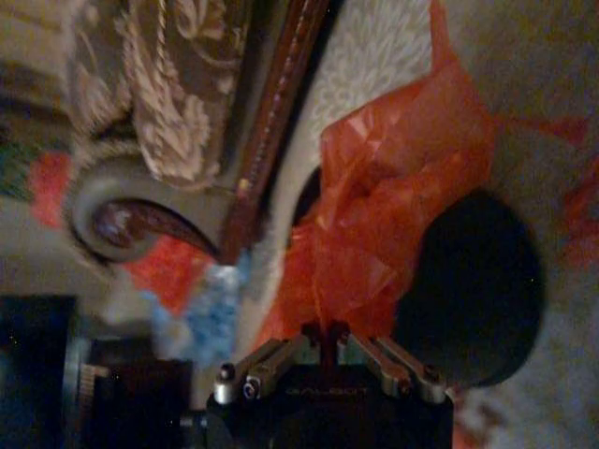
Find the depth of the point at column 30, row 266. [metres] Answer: Roughly 1.944 m
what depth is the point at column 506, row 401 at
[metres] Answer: Roughly 0.411 m
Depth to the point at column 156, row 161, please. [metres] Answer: Roughly 0.761 m
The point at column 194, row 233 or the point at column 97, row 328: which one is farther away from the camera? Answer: The point at column 97, row 328
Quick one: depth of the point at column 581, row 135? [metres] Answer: Roughly 0.361 m
